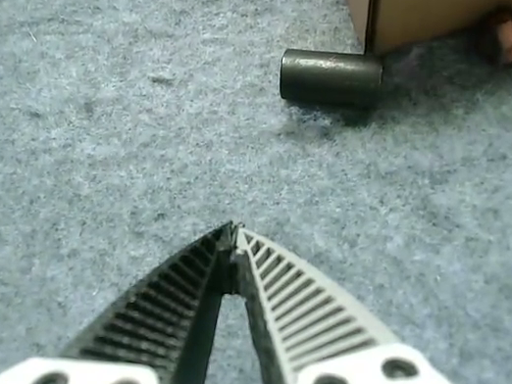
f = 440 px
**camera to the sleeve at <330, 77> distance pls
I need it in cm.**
Roughly 14.9 centimeters.

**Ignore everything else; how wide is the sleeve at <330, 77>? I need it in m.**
Around 0.017 meters, I'd say.

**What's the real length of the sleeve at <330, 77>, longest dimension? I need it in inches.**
Somewhere around 1.3 inches.

